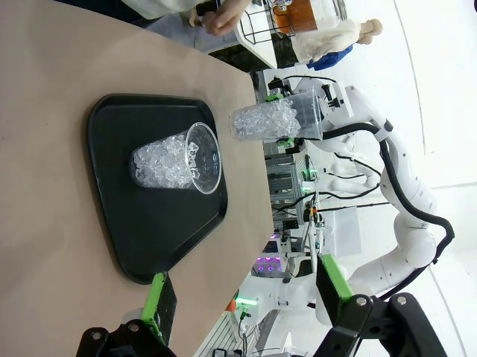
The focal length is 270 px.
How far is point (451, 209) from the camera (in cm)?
318.2
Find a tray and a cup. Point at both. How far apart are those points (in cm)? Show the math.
Tray: at (156, 224), depth ≈ 40.2 cm
Cup: at (184, 160), depth ≈ 32.0 cm
Offset across the image ≈ 11.2 cm
Depth offset = 40.2 - 32.0 = 8.2 cm
Distance = √(offset across the image² + depth offset²) = √(11.2² + 8.2²) = 13.9 cm
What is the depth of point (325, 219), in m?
2.73
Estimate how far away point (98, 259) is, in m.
0.29
